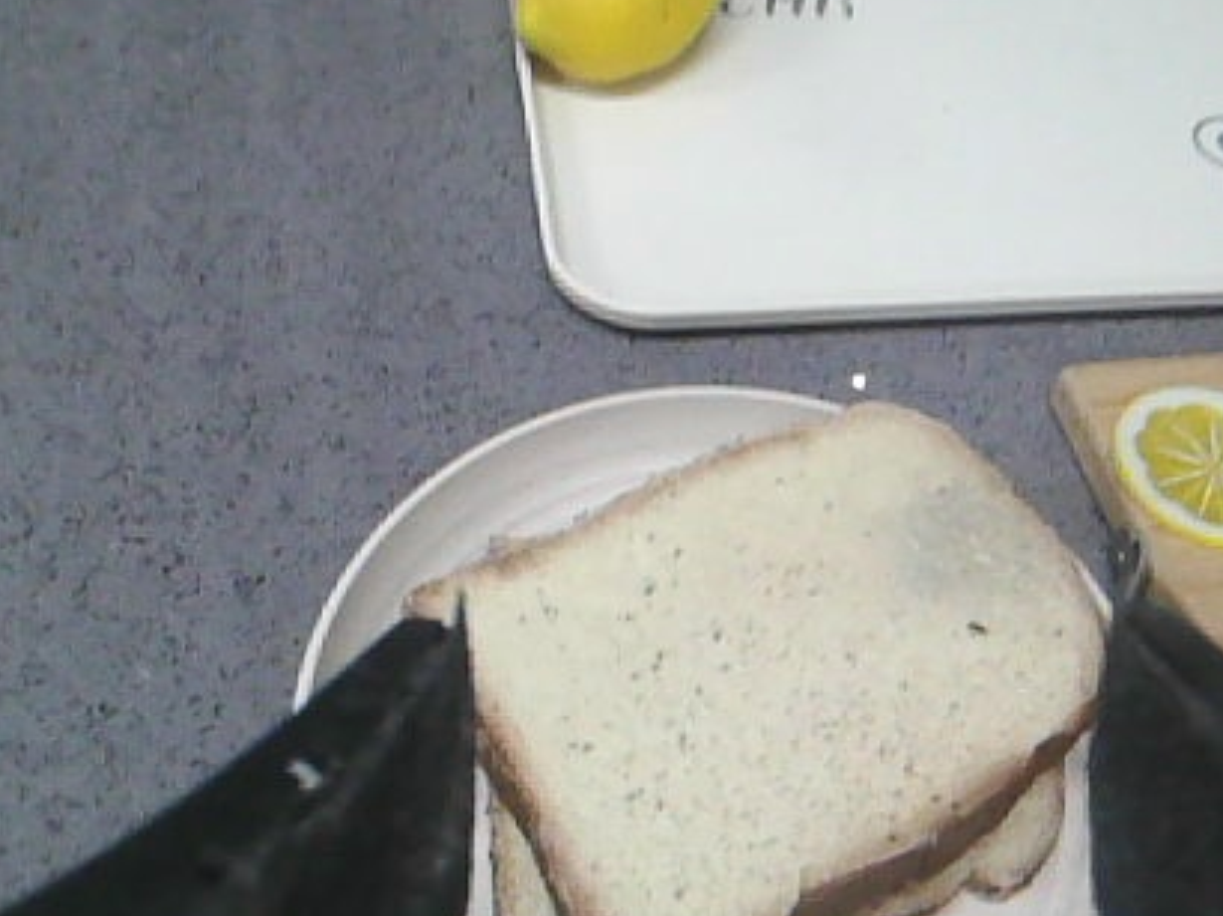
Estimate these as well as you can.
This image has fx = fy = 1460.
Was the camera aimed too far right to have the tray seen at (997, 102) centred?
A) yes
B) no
B)
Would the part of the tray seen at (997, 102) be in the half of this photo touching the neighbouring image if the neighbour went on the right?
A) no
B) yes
B)
